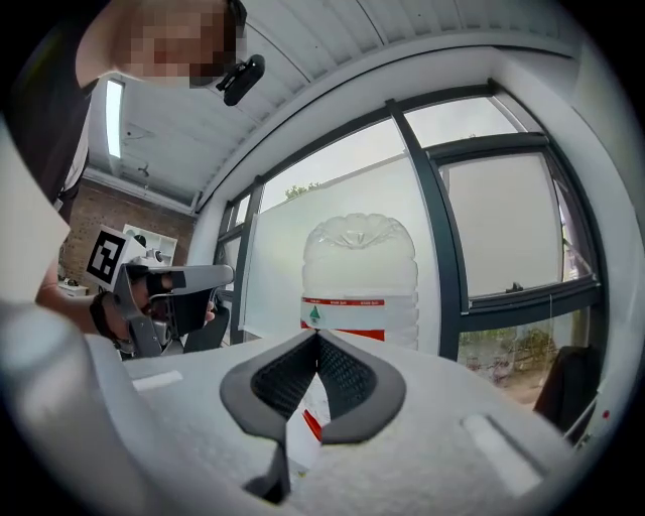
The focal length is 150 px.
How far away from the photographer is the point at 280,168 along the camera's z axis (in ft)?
4.970

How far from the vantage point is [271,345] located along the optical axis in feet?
0.269

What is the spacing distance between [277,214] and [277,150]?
0.691 metres

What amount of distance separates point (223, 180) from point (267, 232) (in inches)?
49.50

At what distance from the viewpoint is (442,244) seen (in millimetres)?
553

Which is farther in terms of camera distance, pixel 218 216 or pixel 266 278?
pixel 218 216

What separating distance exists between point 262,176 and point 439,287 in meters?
2.026

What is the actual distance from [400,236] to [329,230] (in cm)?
13.2

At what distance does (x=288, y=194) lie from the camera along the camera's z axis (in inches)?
53.95

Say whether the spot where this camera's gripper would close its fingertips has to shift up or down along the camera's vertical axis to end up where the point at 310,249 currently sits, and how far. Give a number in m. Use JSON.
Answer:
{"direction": "up", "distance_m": 0.060}

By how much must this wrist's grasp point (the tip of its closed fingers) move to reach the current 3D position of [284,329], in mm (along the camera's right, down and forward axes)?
(-262, 525, 963)

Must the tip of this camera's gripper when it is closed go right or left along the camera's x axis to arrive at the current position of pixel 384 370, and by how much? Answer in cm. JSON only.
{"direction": "right", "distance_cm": 3.7}

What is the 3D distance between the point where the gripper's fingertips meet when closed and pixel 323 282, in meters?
0.161

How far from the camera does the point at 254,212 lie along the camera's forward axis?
163.6 centimetres

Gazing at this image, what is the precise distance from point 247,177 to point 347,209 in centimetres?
151.7

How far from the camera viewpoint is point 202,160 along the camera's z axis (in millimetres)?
1617

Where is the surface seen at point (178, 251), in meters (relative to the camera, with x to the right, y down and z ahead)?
(-2.732, -0.025, 2.326)

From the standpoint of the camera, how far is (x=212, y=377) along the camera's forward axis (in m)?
0.046

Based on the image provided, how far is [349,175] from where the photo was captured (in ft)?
3.291

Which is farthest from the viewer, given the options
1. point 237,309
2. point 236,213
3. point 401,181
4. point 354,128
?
point 236,213

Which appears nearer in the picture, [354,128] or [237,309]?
[354,128]

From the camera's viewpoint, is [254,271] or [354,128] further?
[254,271]

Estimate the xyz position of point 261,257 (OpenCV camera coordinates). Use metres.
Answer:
(-0.560, 0.045, 1.399)

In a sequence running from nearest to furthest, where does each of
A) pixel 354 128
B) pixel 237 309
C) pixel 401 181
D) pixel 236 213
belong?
1. pixel 401 181
2. pixel 354 128
3. pixel 237 309
4. pixel 236 213

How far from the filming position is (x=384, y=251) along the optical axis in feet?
0.780

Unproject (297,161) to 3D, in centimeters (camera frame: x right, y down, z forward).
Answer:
(-22.6, -92.1, 140.0)

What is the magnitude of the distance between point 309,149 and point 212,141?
126.7cm
